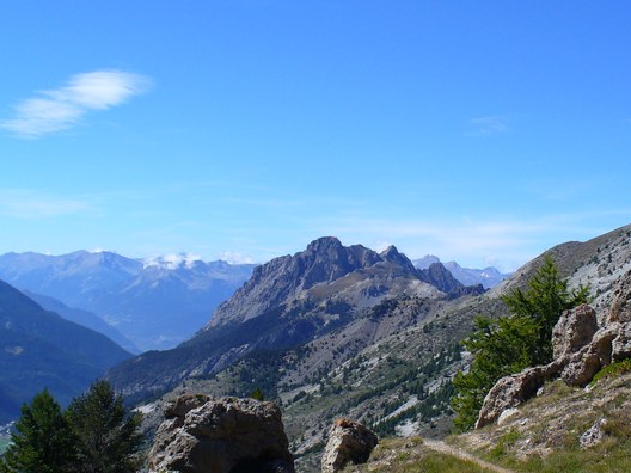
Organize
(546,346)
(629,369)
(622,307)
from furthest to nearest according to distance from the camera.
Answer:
(546,346), (622,307), (629,369)

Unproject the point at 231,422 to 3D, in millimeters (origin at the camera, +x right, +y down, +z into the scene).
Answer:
(-7179, 16034, 48209)

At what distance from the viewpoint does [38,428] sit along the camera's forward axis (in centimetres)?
4592

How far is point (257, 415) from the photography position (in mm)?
49114

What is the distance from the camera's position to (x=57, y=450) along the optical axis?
4511 centimetres

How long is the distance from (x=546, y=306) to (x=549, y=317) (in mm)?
909

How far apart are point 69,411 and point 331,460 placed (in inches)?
1216

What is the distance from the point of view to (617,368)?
26.2 metres

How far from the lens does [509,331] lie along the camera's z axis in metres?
45.6

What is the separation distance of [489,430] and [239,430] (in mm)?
25991

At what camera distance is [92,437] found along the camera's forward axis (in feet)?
155

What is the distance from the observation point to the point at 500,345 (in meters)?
46.3

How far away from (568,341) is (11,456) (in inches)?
1656

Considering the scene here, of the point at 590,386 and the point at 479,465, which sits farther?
the point at 590,386

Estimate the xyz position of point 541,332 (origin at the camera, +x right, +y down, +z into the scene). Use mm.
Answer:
(18396, 7834, 44320)

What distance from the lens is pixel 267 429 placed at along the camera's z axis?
162 ft

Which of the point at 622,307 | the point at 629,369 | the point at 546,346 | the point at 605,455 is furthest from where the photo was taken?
the point at 546,346

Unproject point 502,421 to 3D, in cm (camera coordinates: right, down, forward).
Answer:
(1008, 996, 2924)

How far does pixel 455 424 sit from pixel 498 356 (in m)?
6.82

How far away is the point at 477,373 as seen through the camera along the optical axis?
46565 millimetres

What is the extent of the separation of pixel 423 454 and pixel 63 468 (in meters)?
33.3

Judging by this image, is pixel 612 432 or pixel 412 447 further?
pixel 412 447

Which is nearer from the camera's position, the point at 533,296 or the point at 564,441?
the point at 564,441
